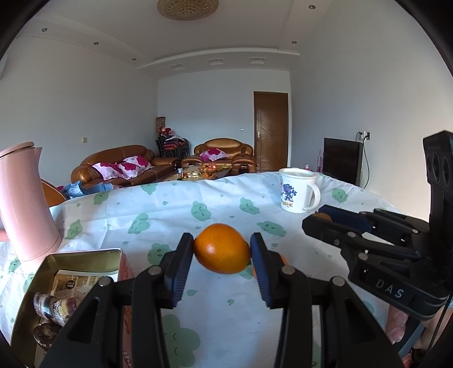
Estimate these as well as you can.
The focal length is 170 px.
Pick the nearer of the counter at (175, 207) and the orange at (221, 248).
The orange, by the look of it.

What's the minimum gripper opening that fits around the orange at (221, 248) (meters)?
0.038m wide.

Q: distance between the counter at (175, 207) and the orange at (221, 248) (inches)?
12.6in or so.

